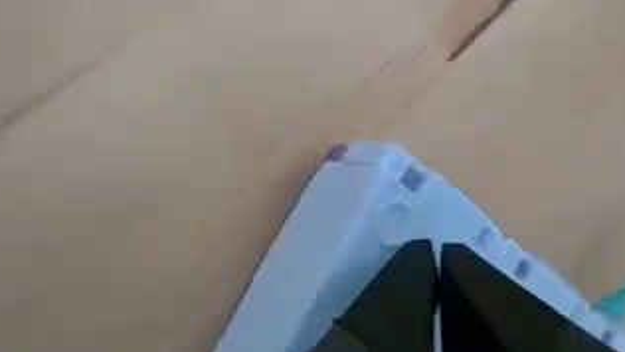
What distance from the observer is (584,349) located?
66mm

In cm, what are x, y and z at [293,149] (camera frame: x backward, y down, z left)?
(-11.9, -0.5, 0.3)

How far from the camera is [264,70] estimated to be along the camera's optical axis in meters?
0.115

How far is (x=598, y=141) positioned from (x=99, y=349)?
0.128 meters

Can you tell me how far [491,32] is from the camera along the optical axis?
0.462 feet

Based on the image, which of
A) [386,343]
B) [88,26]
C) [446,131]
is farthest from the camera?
[446,131]

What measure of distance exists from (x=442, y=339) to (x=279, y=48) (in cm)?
5.8

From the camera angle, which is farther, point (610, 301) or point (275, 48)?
point (610, 301)

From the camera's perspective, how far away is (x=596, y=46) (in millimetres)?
159

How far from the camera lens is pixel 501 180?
0.145m

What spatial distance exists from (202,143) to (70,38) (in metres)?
0.026

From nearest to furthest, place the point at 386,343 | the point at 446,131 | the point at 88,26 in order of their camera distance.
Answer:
the point at 386,343 → the point at 88,26 → the point at 446,131

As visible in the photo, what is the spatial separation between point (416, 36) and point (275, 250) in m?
0.053

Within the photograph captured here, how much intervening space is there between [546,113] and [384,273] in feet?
0.272

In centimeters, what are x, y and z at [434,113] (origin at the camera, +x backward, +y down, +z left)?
(-13.4, -1.3, -2.6)

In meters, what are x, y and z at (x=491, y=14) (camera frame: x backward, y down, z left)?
(-0.141, -0.036, -0.041)

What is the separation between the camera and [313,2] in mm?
119

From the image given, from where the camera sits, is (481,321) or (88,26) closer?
(481,321)

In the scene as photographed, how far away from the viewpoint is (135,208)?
0.106 m

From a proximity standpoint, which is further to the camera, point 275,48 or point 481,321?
point 275,48

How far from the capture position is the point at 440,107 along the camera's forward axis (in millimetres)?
135

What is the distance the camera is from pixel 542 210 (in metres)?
0.152

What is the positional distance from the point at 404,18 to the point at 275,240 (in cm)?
5.2
